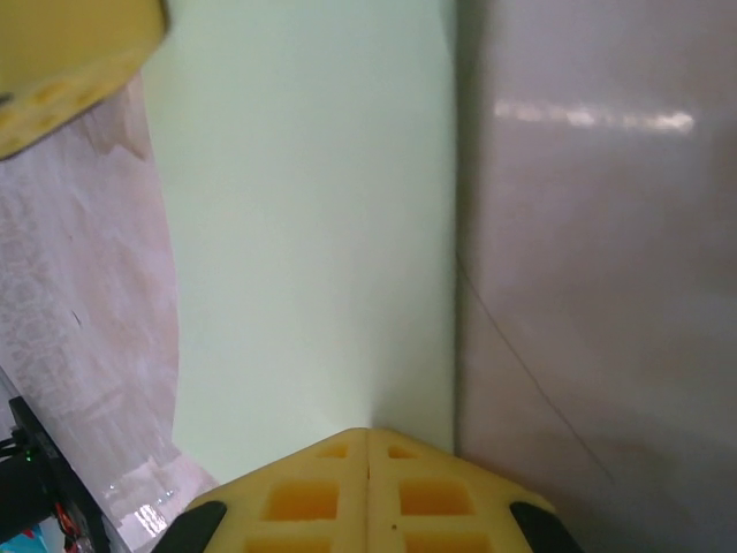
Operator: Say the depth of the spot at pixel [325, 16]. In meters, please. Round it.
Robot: 0.07
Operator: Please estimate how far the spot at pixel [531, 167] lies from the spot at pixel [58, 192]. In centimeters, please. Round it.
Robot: 20
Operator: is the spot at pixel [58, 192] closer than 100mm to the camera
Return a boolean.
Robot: False
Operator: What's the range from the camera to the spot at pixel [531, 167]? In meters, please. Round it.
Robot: 0.06
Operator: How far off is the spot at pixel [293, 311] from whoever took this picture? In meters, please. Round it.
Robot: 0.10
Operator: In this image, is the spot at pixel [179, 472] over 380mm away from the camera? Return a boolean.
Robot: False
